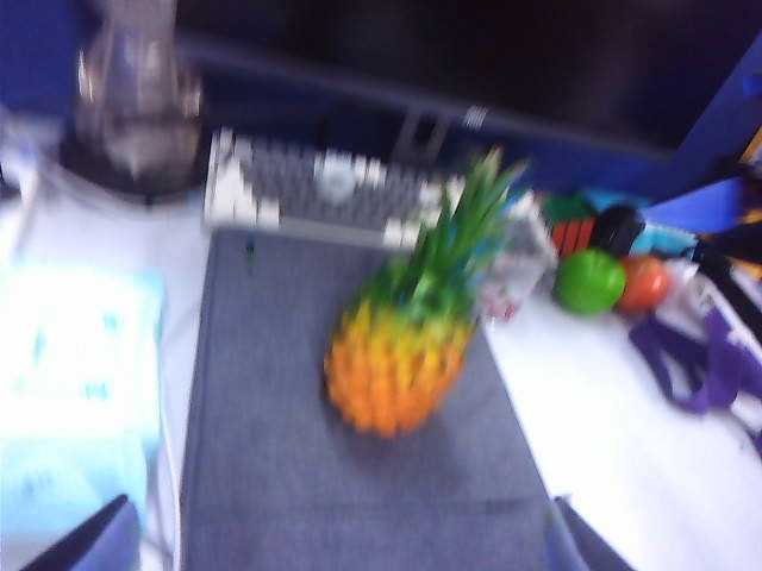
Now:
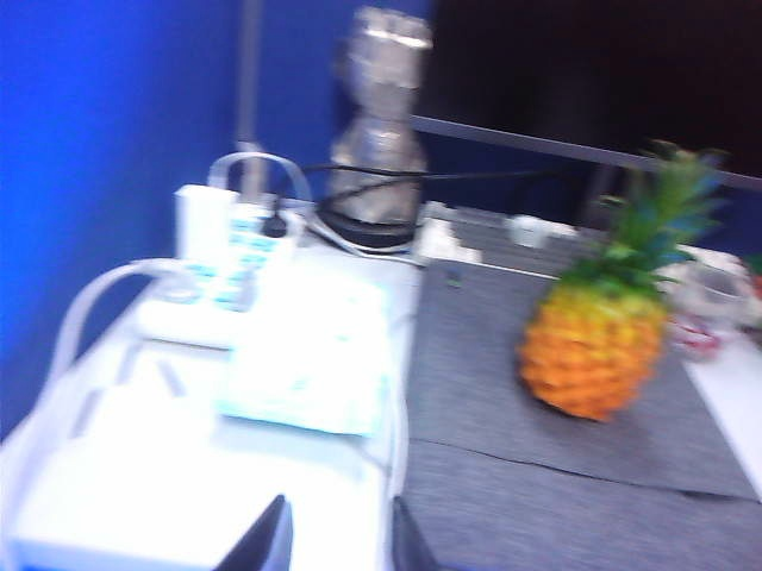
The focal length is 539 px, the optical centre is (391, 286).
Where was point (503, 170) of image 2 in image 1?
[306, 99]
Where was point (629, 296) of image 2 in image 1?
[432, 322]
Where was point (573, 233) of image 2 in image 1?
[385, 184]
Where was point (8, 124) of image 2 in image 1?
out of view
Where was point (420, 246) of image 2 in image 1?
[204, 203]
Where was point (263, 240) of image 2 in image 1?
out of view
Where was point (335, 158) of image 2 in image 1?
[82, 84]
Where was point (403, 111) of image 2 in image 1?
[165, 29]
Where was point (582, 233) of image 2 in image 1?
[395, 183]
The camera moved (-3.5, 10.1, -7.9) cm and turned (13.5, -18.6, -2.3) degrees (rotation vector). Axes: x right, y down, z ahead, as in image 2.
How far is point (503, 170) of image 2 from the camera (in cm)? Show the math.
In image 1: (306, 99)
Lens distortion: small
Without the rotation = (306, 99) rotated by (-13.5, 18.6, 2.3) degrees = (488, 234)
Shift in y = 234 − 170 = 64 px
Pixels from centre = 234 − 286 = -52 px
Depth = (focal length × move down − pixels from centre × move ahead) / shift = (539 × 10.1 − (-52) × (-7.9)) / 64 = (5443.9 − 410.8) / 64 = 5033.1 / 64 = 78.6 cm
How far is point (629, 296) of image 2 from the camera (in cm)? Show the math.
In image 1: (432, 322)
Lens distortion: small
Without the rotation = (432, 322) rotated by (-13.5, 18.6, 2.3) degrees = (622, 470)
Shift in y = 470 − 296 = 174 px
Pixels from centre = 470 − 286 = 184 px
Depth = (focal length × move down − pixels from centre × move ahead) / shift = (539 × 10.1 − 184 × (-7.9)) / 174 = (5443.9 − (-1453.6)) / 174 = 6897.5 / 174 = 39.6 cm
